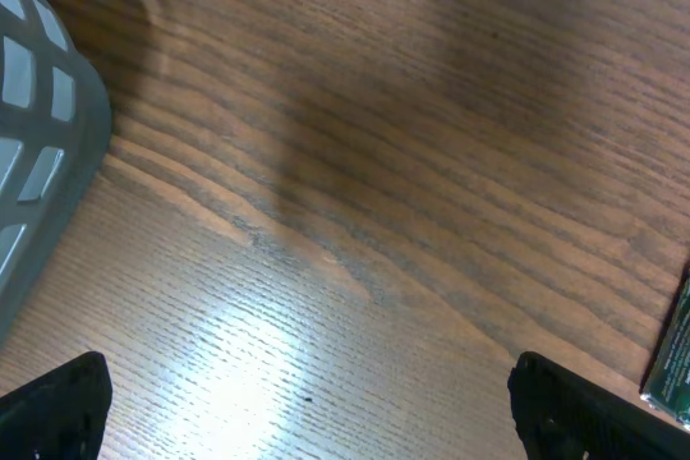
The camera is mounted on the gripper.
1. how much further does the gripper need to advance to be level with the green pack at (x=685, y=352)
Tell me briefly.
6.2 cm.
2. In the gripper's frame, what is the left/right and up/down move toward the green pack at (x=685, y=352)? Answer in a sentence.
It's 15.9 cm to the right and 4.9 cm down.
